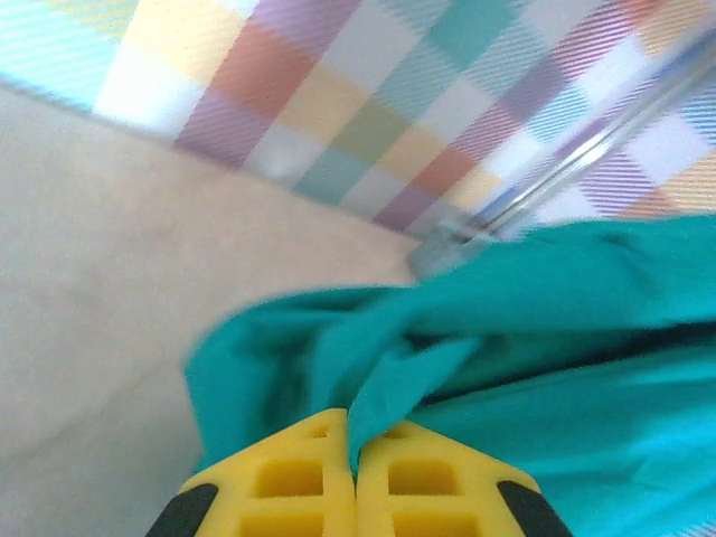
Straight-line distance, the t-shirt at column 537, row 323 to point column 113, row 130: 0.49 m.
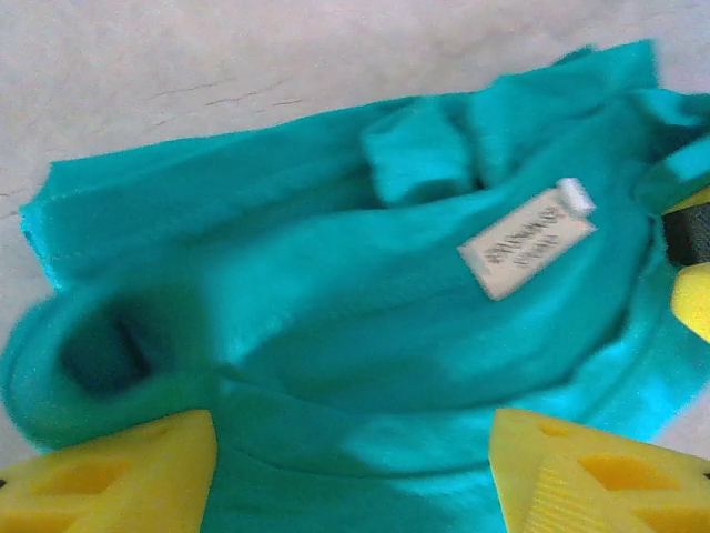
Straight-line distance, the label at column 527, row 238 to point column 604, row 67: 0.07 m.
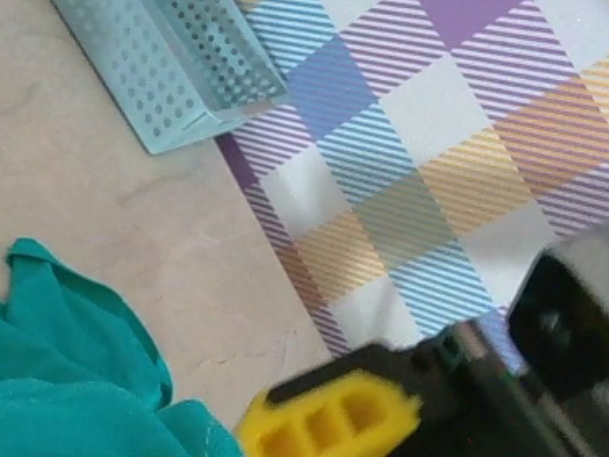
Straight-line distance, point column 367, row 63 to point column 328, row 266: 0.24 m.
